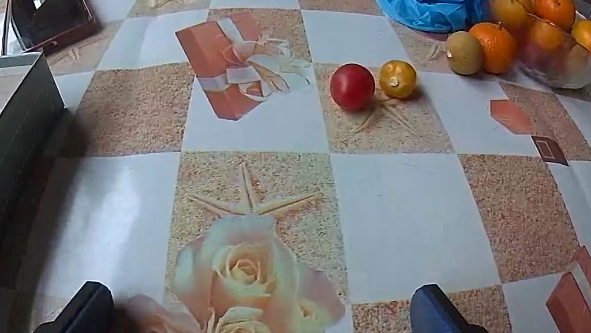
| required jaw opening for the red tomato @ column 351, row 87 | 2 cm |
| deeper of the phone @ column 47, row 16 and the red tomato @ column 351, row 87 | the phone |
